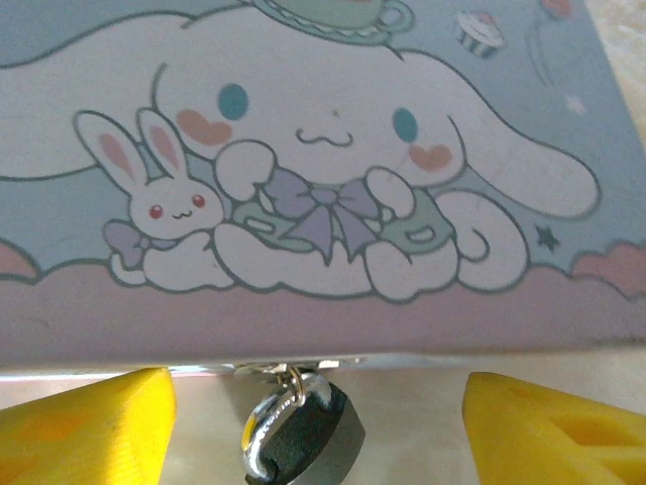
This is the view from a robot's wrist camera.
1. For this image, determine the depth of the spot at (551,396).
3.0 inches
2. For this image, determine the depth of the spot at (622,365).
6.5 inches
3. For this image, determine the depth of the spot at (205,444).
4.6 inches
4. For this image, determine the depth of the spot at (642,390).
6.4 inches
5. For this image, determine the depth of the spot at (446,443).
5.3 inches
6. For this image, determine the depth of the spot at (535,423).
2.6 inches
